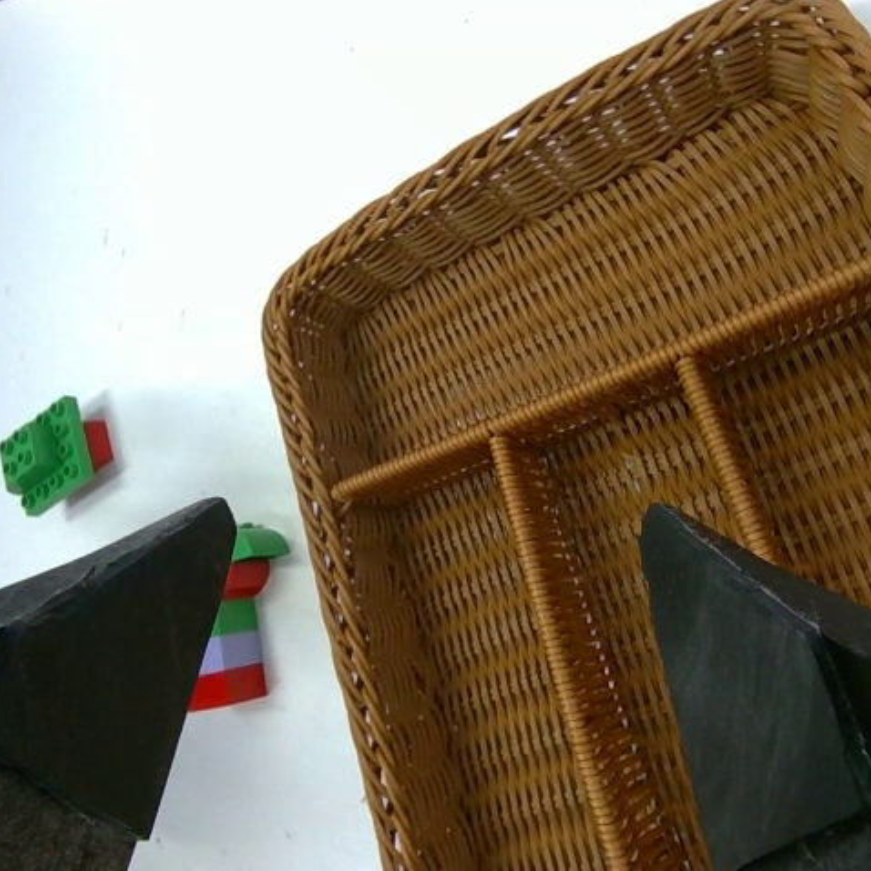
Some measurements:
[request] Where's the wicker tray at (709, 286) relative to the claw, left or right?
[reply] It's right for the wicker tray.
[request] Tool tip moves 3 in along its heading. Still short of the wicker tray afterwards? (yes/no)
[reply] Yes
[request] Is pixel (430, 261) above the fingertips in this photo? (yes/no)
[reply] Yes.
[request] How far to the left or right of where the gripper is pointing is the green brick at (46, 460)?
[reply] For the green brick at (46, 460): 10.8 in to the left.
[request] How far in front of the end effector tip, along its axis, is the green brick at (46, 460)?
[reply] The green brick at (46, 460): 8.1 in.
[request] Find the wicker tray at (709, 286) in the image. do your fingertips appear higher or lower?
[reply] The fingertips are lower in the image.
